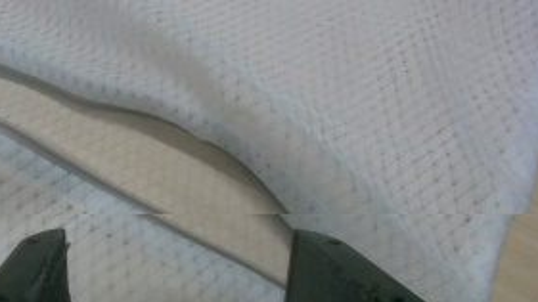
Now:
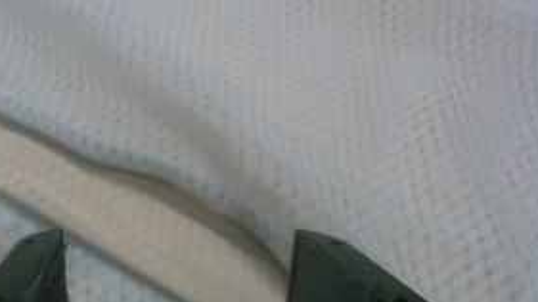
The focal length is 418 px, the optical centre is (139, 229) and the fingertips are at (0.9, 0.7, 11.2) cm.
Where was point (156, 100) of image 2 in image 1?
[142, 42]
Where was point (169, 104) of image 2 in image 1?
[155, 45]
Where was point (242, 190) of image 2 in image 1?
[225, 119]
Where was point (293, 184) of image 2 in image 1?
[274, 114]
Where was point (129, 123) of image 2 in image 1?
[117, 63]
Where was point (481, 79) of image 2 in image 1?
[451, 14]
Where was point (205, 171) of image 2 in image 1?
[190, 102]
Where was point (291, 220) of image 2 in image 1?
[273, 145]
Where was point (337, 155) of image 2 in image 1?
[315, 88]
